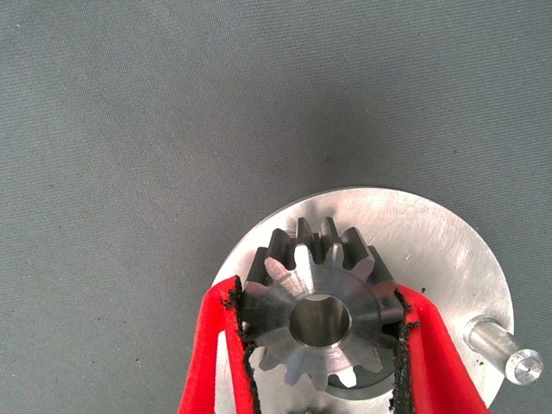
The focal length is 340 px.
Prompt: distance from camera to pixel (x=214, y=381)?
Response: 7.1 cm

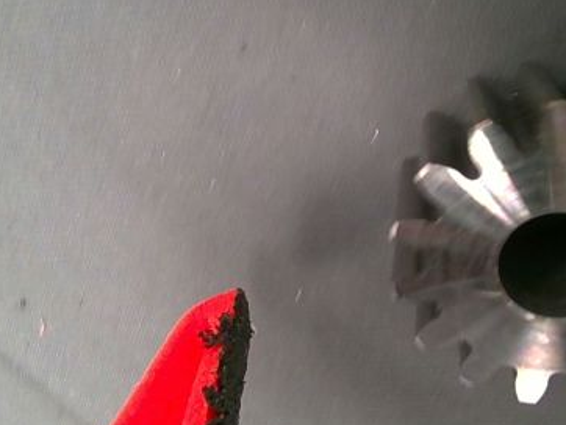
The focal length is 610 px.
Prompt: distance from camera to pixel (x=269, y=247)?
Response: 11.2 cm

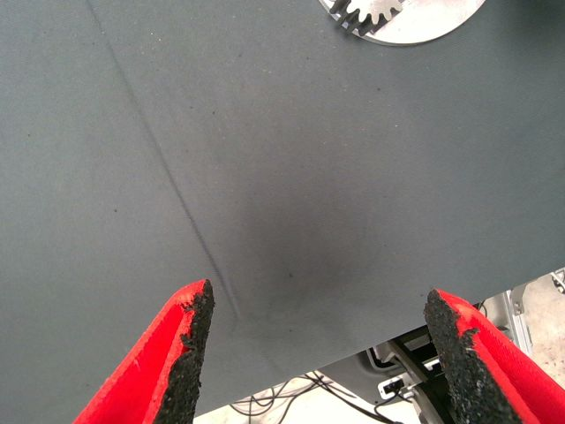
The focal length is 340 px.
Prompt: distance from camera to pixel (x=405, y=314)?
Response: 27.8 cm

